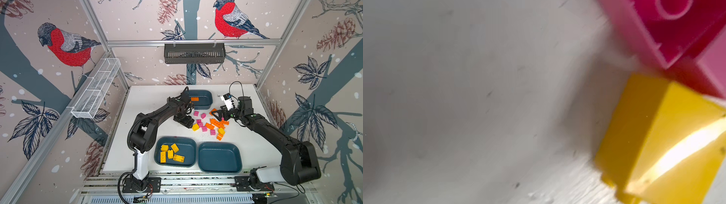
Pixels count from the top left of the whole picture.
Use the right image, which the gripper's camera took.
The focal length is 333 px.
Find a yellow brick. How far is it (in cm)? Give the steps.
Location: (664, 146)
Edges: (609, 123), (715, 176)
Span in the image = sqrt((715 - 609)**2 + (176 - 123)**2) = 119 px
True span ~ 4.3 cm
Depth = focal length * true span / span in the image = 333 * 4.3 / 119 = 12.0 cm
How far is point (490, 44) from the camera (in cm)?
12.4
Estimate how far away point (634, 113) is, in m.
0.12
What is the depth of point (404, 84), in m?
0.12
